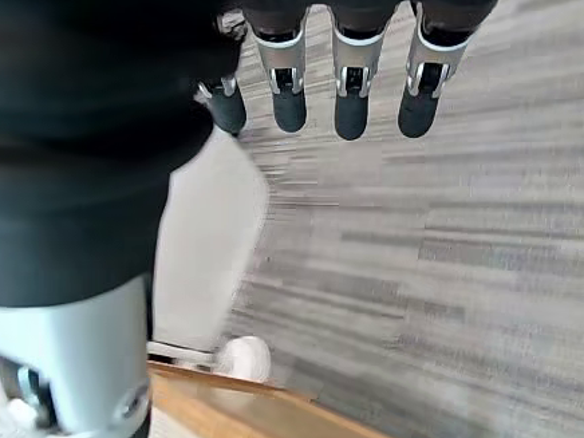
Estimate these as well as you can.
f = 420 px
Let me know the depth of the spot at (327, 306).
85.9 centimetres
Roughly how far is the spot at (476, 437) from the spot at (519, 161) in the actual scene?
45.2 centimetres
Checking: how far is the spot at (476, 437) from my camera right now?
58.8 centimetres
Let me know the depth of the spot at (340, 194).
96.6 centimetres
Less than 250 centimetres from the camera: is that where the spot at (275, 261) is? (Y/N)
Y
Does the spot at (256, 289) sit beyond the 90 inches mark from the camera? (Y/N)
N
